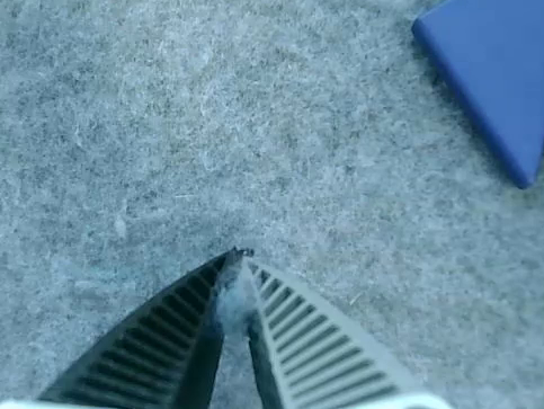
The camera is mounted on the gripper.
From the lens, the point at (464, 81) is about 11.3 centimeters away.
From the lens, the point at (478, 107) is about 11.3 centimeters away.
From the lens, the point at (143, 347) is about 9.3 centimeters away.
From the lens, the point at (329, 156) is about 12.8 centimeters away.
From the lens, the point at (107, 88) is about 14.2 centimeters away.
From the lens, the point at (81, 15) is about 14.5 centimeters away.
